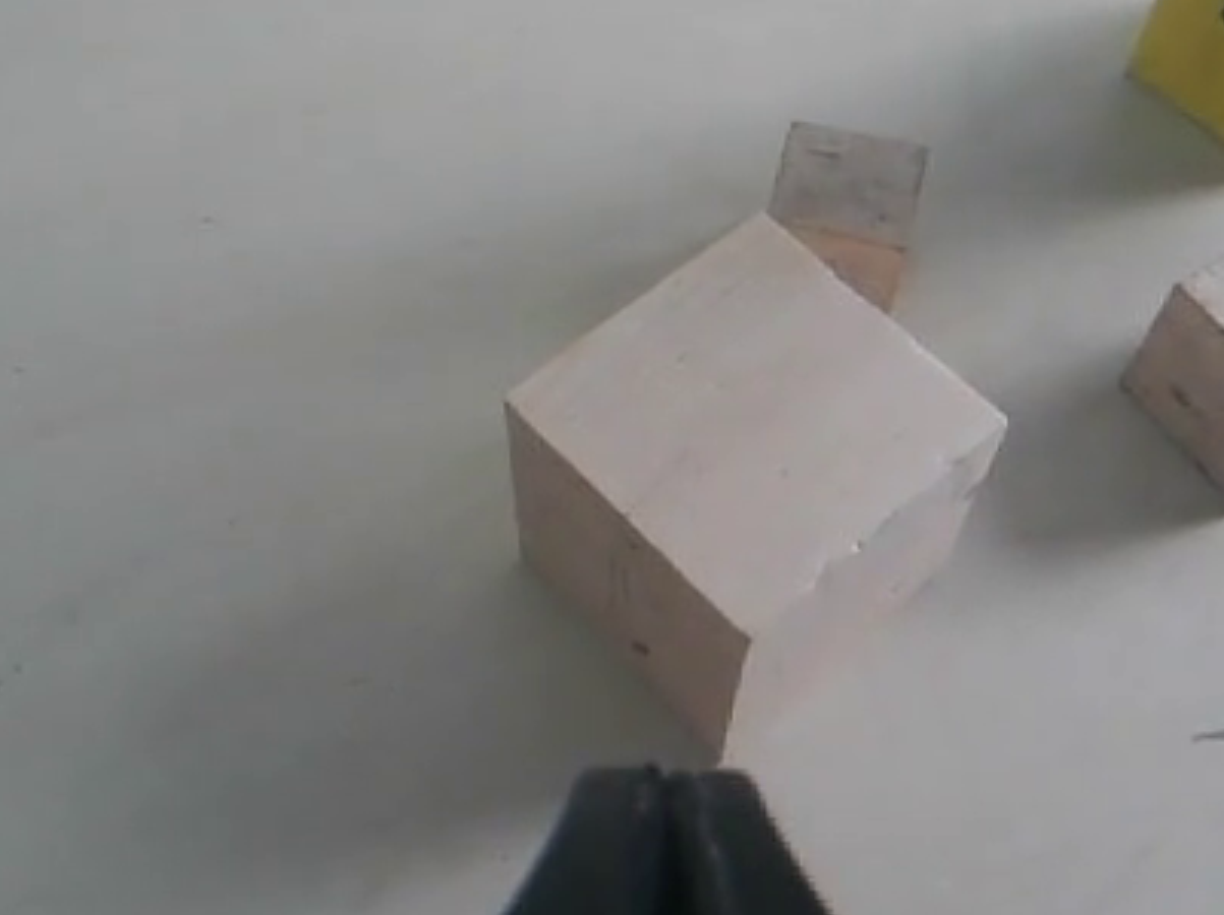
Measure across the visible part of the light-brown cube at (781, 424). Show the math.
Physical size ~ 10.2 cm
Opposite edges: (589, 614), (887, 322)
Size in the image = sqrt((887 - 589)**2 + (614 - 322)**2) = 417 px
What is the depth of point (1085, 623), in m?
0.392
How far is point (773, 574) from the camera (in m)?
0.307
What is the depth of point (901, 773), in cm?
37.0
